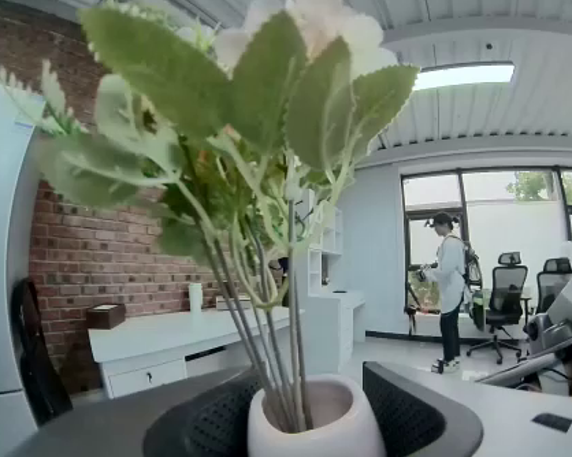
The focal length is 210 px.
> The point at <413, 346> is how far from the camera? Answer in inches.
81.1 in
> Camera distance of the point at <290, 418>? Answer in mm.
73 mm
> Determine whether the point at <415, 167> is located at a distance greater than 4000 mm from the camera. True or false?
False
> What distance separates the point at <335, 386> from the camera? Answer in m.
0.081 m
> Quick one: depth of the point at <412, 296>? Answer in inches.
101.7 in
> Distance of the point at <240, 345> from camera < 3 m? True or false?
True
